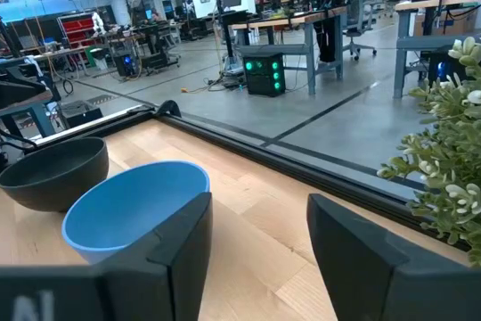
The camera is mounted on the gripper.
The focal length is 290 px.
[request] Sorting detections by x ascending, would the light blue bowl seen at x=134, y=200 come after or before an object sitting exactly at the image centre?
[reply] Before.
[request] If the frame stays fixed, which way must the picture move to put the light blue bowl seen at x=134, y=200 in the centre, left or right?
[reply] Right.
